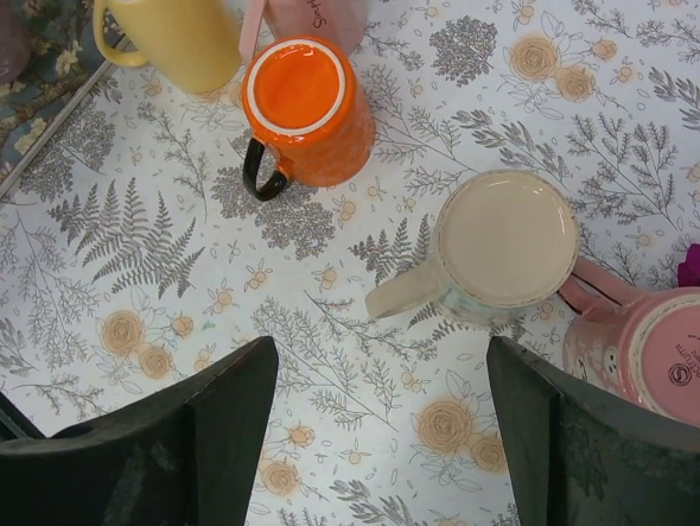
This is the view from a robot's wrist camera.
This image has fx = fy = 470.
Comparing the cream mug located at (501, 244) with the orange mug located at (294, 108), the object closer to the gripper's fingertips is the cream mug.
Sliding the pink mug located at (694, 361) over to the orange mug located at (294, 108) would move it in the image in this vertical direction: up.
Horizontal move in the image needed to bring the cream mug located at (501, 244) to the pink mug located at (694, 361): right.
